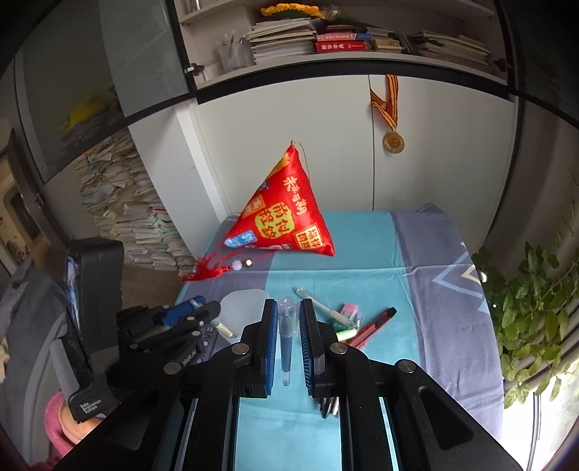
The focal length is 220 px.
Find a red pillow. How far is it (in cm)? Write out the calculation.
Pixel: (282, 216)
Edges: (278, 249), (286, 151)
Size in the image = √((286 − 278)² + (249 − 151)²) = 98 px
Physical size ≈ 17.8 cm
Distance from the camera = focal length × physical size / size in the image = 220 × 17.8 / 98 = 40.0 cm
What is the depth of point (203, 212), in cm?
77.7
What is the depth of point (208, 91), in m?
0.531
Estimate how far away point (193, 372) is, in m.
0.067
